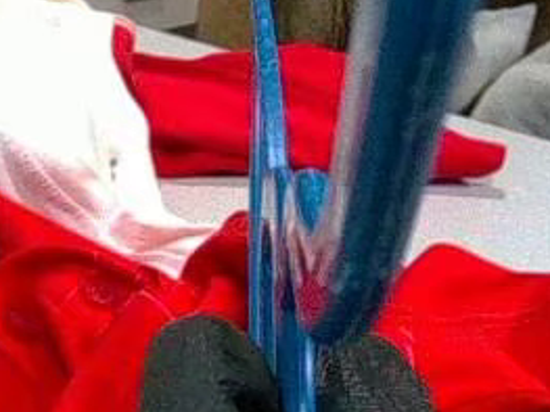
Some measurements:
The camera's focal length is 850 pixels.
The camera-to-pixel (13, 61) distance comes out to 0.339 m.
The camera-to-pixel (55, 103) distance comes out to 0.340 m.
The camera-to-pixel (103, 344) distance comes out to 0.214 m.
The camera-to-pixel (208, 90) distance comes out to 0.501 m.
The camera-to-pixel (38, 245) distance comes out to 0.258 m.
